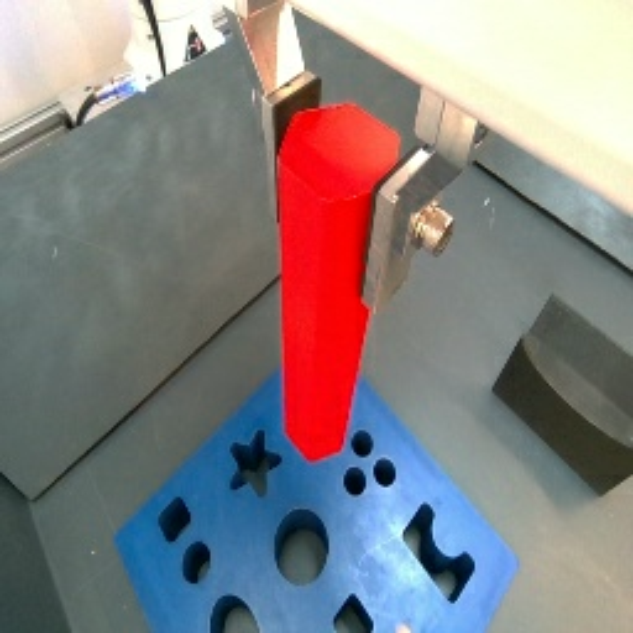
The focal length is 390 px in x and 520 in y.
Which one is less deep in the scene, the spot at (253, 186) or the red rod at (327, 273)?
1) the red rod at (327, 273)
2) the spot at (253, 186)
1)
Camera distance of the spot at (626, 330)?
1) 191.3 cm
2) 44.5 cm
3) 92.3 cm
2)
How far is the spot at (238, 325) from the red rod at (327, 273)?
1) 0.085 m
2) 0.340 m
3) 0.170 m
2)
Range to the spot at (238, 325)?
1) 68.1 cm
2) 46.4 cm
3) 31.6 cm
2)
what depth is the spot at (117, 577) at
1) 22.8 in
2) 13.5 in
2)
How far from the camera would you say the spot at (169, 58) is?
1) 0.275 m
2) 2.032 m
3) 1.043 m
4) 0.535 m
4)
